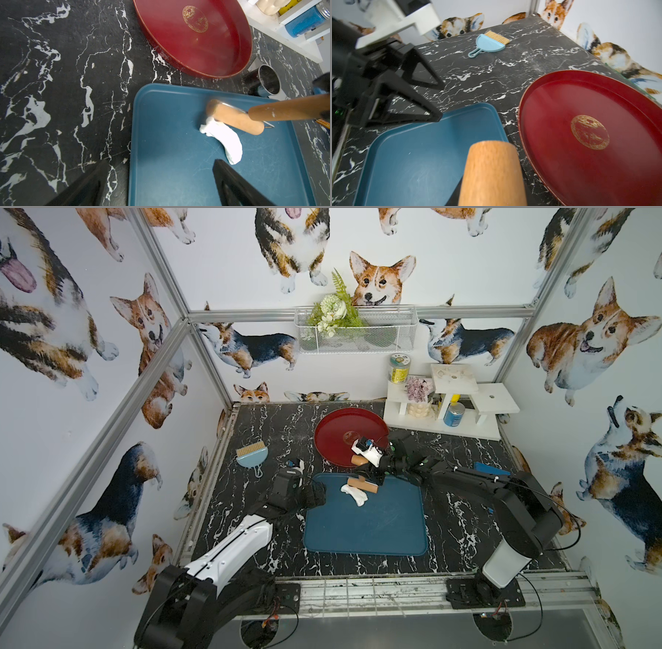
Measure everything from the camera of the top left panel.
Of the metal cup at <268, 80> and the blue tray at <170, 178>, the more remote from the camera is the metal cup.
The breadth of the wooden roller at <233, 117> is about one inch.
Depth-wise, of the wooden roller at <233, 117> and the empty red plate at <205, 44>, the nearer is the wooden roller.
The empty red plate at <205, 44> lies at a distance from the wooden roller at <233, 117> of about six inches.
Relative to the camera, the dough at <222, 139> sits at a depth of eight inches.
